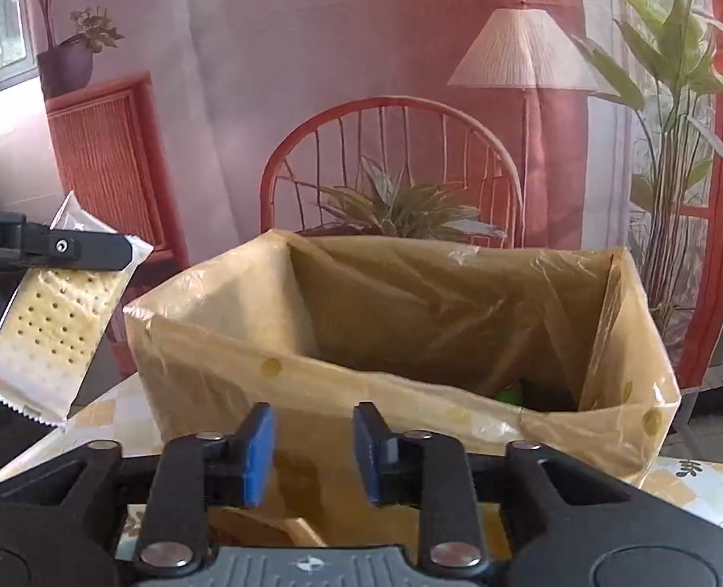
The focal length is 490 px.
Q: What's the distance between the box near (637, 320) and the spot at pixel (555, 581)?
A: Roughly 226 mm.
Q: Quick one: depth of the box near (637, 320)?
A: Roughly 237 mm.
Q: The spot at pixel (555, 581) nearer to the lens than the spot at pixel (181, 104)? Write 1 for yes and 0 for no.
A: 1
